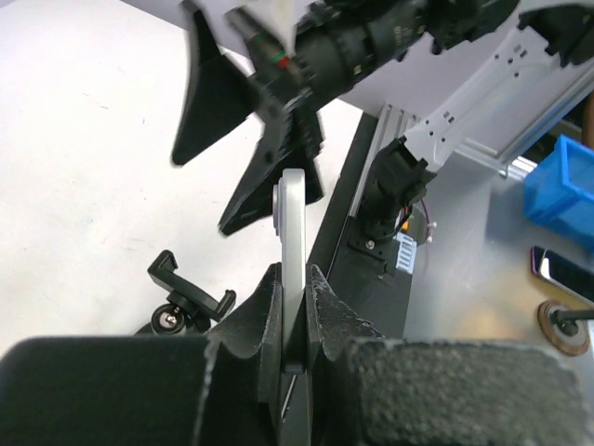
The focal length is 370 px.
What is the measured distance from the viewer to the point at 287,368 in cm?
10.9

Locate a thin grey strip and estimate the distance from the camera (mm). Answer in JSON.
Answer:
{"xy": [292, 209], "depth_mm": 120}

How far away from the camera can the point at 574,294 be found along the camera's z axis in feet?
2.135

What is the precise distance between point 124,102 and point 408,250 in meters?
0.544

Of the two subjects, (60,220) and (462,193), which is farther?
(462,193)

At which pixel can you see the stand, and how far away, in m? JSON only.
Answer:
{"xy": [186, 293], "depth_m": 0.288}

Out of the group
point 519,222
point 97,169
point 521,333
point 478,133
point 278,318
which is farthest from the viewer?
point 478,133

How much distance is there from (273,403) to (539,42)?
48.5 cm

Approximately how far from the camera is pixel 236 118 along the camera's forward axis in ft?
1.013

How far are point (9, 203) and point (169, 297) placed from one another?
34.5 centimetres

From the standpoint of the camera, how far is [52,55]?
638 mm

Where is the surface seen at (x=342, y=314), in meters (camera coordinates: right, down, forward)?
(0.011, 0.023, 0.091)

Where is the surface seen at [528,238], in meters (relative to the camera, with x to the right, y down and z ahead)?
(0.456, 0.031, 0.709)

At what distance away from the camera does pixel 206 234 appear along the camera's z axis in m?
0.533

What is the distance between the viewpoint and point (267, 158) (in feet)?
0.748

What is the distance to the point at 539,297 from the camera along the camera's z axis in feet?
2.085

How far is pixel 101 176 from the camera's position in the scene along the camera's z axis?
0.537 m

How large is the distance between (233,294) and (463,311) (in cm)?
43.4

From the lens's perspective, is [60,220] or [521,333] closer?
[60,220]
